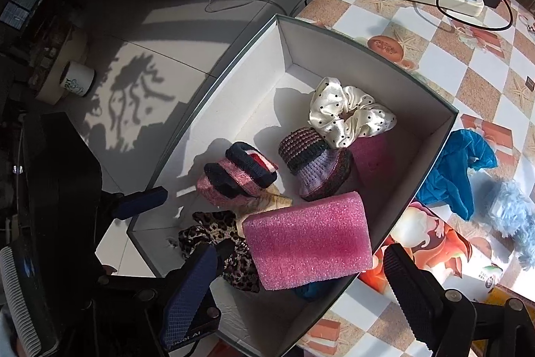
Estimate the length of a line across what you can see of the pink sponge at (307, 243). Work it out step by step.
Actual size ≈ 7.7 cm
Opposite edges: (252, 256), (367, 229)
Apparent size = sqrt((367 - 252)^2 + (256 - 229)^2) = 118 px
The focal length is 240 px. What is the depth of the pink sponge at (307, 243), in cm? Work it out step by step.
Depth = focal length * actual size / apparent size = 240 * 7.7 / 118 = 15.7 cm
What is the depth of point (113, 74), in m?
1.182
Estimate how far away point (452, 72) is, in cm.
26.4
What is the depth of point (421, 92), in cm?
18.6
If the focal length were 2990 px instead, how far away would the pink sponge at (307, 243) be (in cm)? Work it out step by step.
Depth = focal length * actual size / apparent size = 2990 * 7.7 / 118 = 195.1 cm
